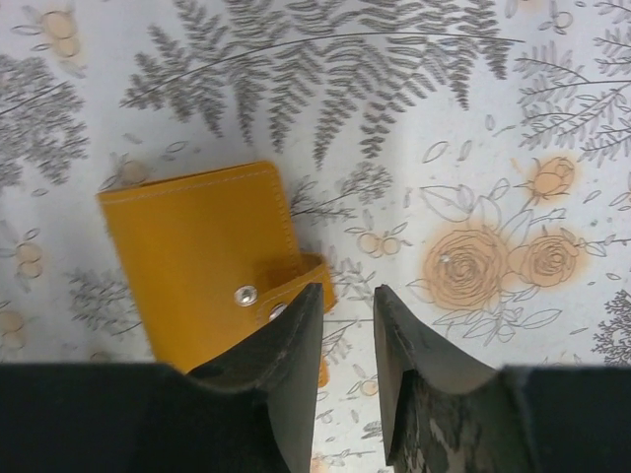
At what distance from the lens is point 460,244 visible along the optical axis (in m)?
0.192

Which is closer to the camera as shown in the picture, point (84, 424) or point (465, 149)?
point (84, 424)

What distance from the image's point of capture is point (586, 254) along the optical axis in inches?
7.58

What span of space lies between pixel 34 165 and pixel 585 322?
10.35 inches

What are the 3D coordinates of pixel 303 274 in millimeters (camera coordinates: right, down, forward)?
(-5, 16, 180)

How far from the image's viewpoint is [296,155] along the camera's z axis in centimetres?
18.3

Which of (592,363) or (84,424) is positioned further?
(592,363)

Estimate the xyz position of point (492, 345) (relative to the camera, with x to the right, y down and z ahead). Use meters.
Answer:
(0.089, 0.055, 0.207)

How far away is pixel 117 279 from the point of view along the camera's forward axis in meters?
0.200

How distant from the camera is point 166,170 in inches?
7.31

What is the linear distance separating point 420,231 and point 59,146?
0.514ft

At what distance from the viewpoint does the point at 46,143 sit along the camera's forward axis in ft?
0.601

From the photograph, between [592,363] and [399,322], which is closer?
[399,322]

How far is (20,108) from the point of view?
180mm

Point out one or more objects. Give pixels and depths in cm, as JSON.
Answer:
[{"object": "stud", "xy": [245, 294], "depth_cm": 17.9}]

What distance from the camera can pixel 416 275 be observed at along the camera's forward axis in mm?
197

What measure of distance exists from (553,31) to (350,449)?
8.71 inches

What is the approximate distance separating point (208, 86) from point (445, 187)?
0.354 feet
